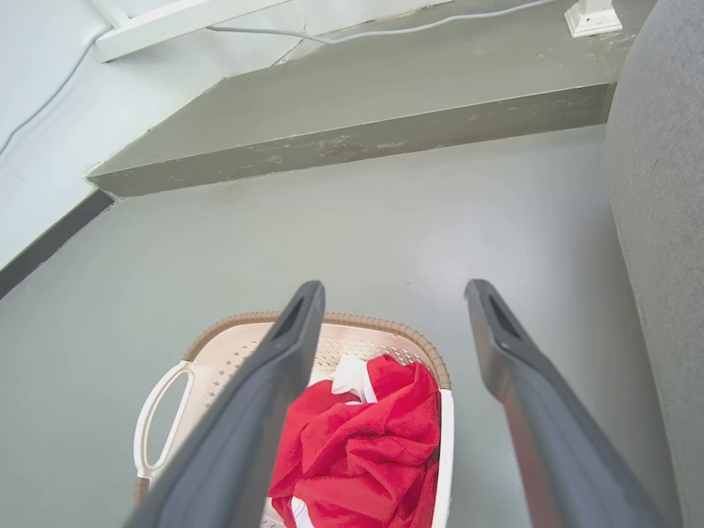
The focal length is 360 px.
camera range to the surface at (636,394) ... 12.9 inches
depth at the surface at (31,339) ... 28.2 inches
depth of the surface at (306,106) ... 25.7 inches
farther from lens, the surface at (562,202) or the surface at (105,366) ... the surface at (105,366)
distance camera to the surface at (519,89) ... 19.5 inches
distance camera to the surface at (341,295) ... 20.3 inches
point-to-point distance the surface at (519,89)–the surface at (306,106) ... 14.2 inches
